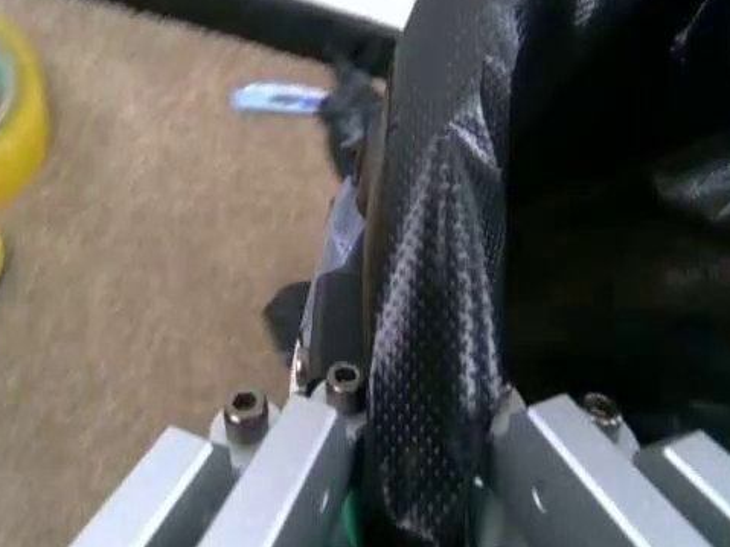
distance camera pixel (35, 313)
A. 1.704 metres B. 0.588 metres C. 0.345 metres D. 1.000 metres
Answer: C
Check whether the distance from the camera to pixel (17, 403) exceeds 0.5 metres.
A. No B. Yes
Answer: A
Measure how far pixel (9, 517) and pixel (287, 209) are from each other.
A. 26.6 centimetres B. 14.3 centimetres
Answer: A
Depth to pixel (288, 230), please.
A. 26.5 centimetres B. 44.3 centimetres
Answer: B
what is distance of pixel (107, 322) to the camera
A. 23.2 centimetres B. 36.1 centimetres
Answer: B
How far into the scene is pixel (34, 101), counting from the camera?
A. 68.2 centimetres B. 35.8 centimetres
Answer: B
